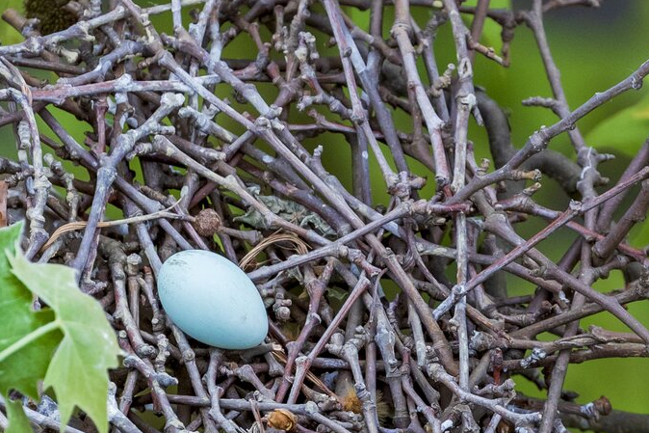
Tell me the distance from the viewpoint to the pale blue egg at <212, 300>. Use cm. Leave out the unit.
59.9

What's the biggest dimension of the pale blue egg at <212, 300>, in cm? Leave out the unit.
4.6

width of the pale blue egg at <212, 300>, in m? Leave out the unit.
0.031

